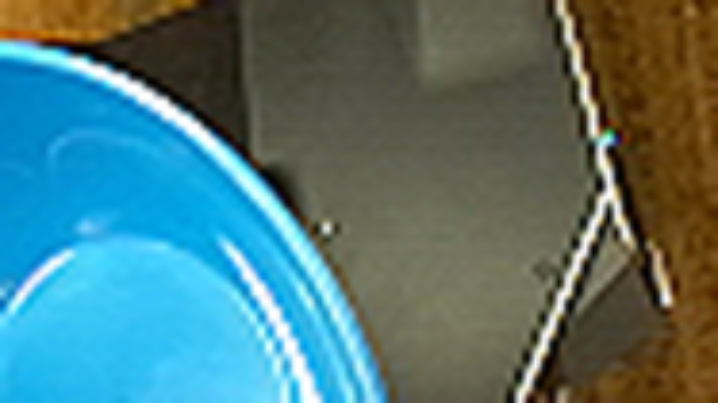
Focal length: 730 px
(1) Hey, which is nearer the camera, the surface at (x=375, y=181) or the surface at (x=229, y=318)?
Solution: The surface at (x=229, y=318)
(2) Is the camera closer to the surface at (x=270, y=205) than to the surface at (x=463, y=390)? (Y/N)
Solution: Y
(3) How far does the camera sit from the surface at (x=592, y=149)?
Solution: 0.444 m
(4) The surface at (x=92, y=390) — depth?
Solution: 0.183 m
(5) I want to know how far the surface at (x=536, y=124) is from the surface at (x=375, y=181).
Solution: 0.105 m
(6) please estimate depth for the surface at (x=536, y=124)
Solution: 0.459 m
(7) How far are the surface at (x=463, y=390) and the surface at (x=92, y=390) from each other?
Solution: 0.289 m
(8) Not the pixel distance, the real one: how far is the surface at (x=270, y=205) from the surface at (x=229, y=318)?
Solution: 0.050 m
